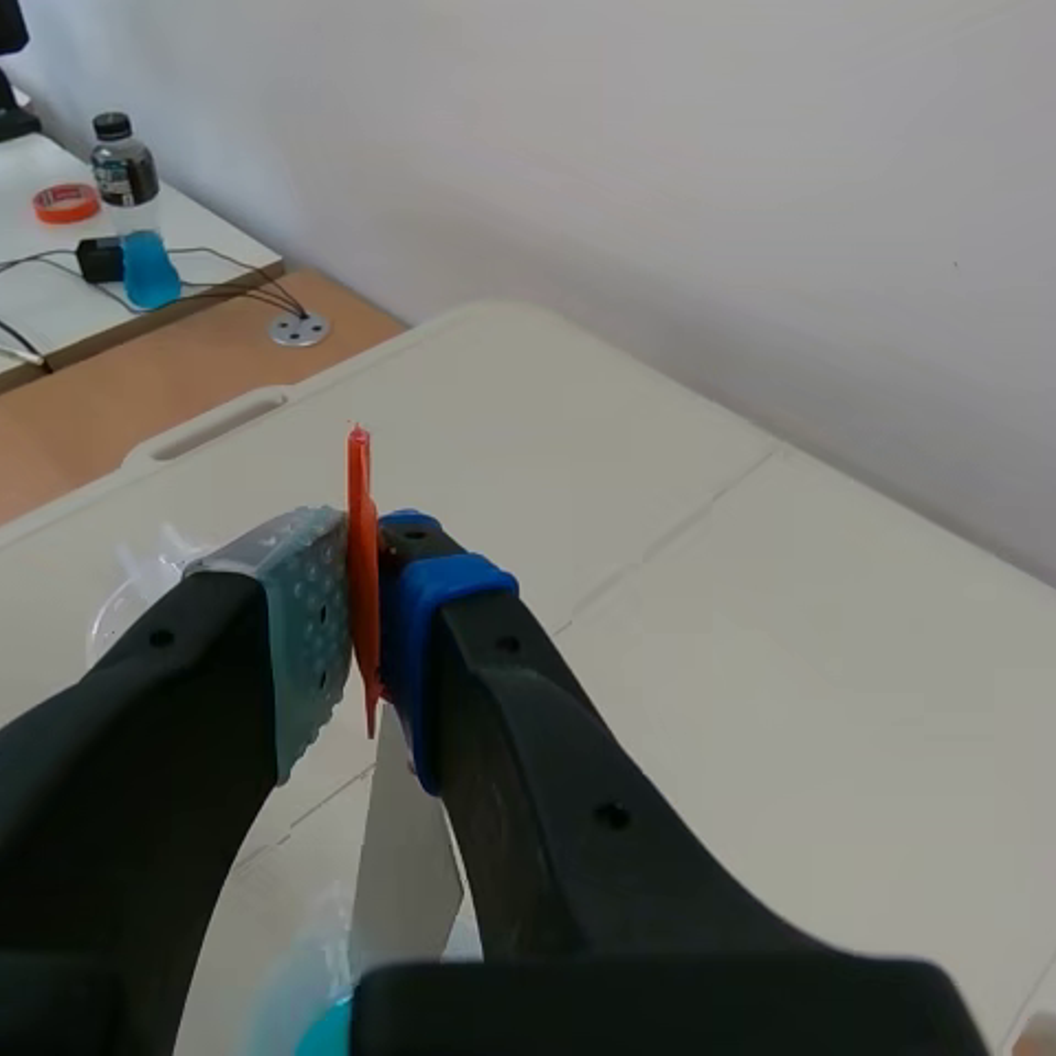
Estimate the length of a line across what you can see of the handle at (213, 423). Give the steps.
Actual span ≈ 12.7 cm
Endpoints: (129, 465), (286, 387)
Span in the image = √((286 − 129)² + (465 − 387)²) = 175 px
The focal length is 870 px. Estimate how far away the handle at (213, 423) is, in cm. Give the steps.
Depth = focal length × actual span / span in the image = 870 × 12.7 / 175 = 63.1 cm
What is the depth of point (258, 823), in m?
0.394
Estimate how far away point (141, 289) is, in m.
1.082
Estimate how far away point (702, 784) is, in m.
0.412
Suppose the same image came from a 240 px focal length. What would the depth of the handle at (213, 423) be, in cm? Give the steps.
Depth = focal length × actual span / span in the image = 240 × 12.7 / 175 = 17.4 cm
